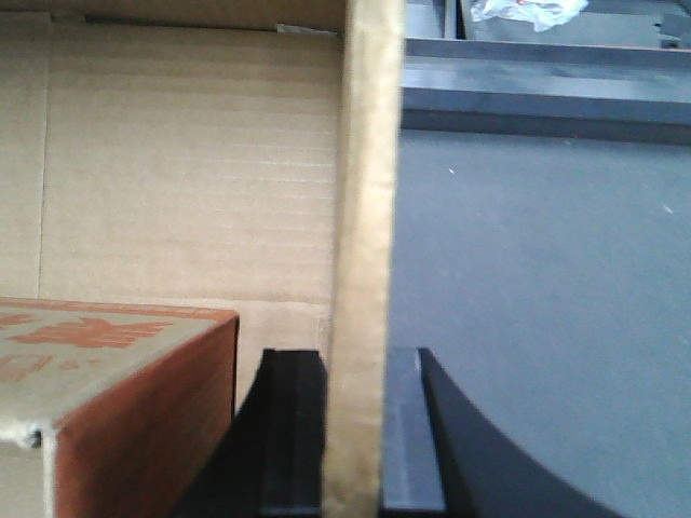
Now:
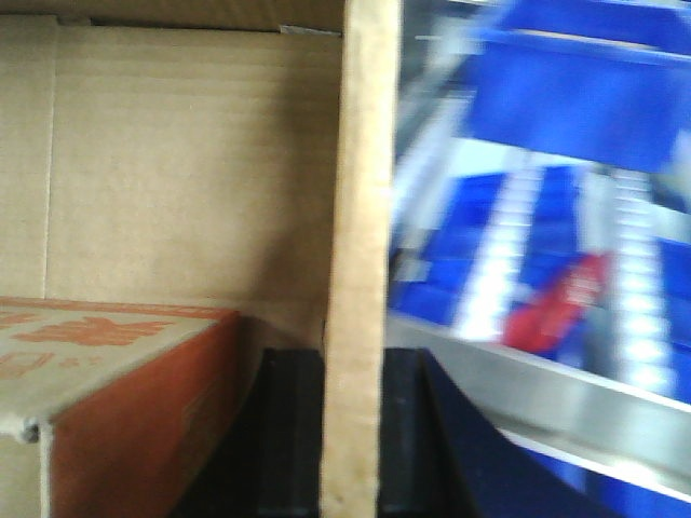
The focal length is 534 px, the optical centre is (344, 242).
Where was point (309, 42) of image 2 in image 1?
[306, 39]
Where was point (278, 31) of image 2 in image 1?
[274, 30]
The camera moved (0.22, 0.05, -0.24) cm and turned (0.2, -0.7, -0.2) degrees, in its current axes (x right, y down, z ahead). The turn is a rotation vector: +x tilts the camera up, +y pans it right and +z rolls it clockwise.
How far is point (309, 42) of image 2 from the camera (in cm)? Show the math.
Match in image 1: (306, 39)
Lens distortion: small
With the camera's turn undone = (306, 39) rotated by (-0.2, 0.7, 0.2) degrees = (313, 41)
Shift in x = 313 - 309 = 4 px, too small to triangulate
Depth ~ 26.2 cm
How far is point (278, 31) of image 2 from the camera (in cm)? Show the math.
Match in image 1: (274, 30)
Lens distortion: small
With the camera's turn undone = (274, 30) rotated by (-0.2, 0.7, 0.2) degrees = (281, 32)
Shift in x = 281 - 278 = 3 px, too small to triangulate
Depth ~ 26.0 cm
